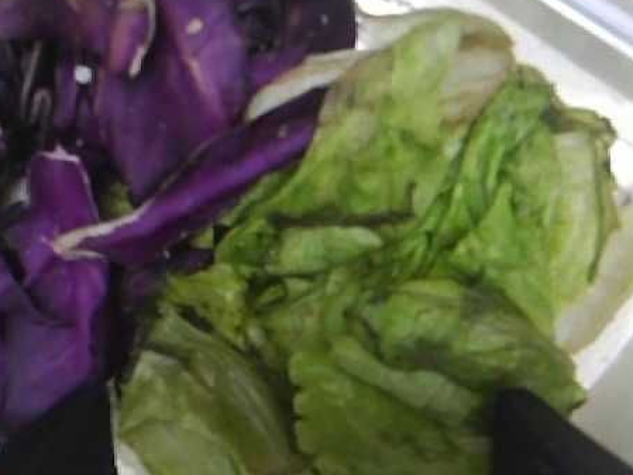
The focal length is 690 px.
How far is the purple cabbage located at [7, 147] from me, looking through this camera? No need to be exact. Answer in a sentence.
The distance from the camera to the purple cabbage located at [7, 147] is 5 inches.

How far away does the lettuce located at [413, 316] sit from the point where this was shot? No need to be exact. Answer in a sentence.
In camera coordinates, the lettuce located at [413, 316] has a depth of 4 inches.

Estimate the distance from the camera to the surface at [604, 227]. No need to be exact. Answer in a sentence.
The camera is separated from the surface at [604, 227] by 5 inches.

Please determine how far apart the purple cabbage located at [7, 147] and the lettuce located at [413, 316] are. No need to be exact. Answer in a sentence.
The Euclidean distance from the purple cabbage located at [7, 147] to the lettuce located at [413, 316] measures 3 inches.

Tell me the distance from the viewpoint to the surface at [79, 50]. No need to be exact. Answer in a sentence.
The picture puts the surface at [79, 50] at a depth of 5 inches.

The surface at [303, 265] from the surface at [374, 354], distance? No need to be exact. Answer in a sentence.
A straight line from the surface at [303, 265] to the surface at [374, 354] would be 1 inch long.

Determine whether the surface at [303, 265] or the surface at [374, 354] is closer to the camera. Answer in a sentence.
Depth-wise, of the surface at [303, 265] and the surface at [374, 354], the nearer is the surface at [374, 354].

